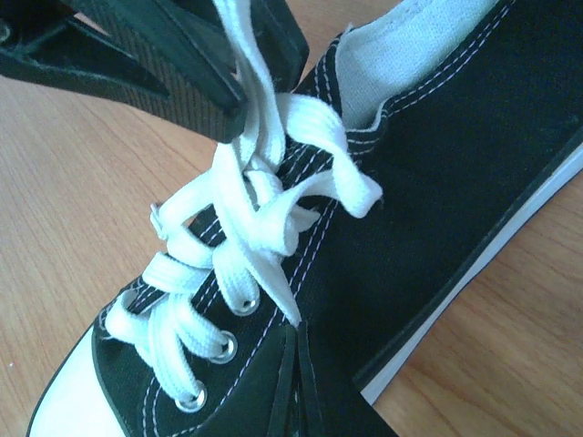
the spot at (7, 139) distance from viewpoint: 29 centimeters
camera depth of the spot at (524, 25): 9 centimeters
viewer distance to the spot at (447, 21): 10 centimeters
